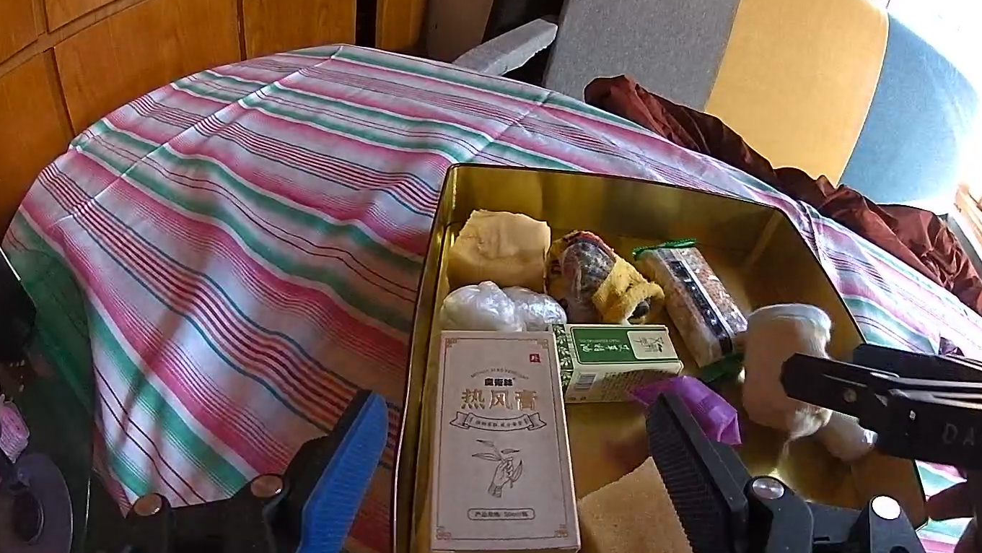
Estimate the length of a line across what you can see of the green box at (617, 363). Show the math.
Physical span ≈ 4.0 cm
Edge pixels: (616, 326), (619, 400)
Span in pixels = √((619 - 616)² + (400 - 326)²) = 74 px
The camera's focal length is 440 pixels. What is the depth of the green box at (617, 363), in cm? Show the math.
Distance = focal length × physical span / span in pixels = 440 × 4.0 / 74 = 23.8 cm
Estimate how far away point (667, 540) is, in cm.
14.5
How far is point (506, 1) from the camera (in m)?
0.981
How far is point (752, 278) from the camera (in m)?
0.336
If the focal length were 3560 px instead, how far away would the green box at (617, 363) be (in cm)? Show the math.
Distance = focal length × physical span / span in pixels = 3560 × 4.0 / 74 = 192.4 cm
